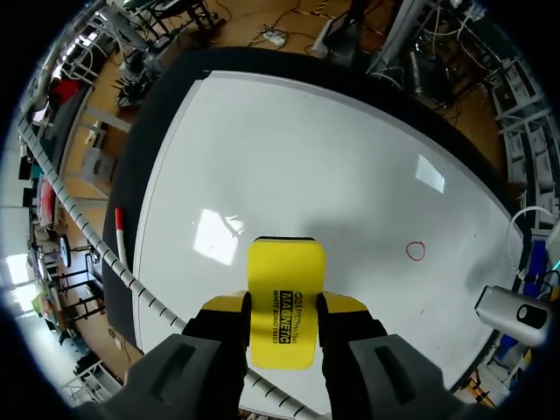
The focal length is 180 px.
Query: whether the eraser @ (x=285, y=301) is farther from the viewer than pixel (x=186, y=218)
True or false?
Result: False.
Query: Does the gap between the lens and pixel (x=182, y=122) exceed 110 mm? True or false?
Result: True.
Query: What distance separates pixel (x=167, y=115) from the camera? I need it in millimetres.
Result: 224 mm.
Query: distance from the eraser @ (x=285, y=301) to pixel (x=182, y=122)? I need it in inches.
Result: 10.5 in.
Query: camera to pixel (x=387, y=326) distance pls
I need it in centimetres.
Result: 19.5 cm.
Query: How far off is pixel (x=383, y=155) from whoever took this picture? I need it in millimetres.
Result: 196 mm.
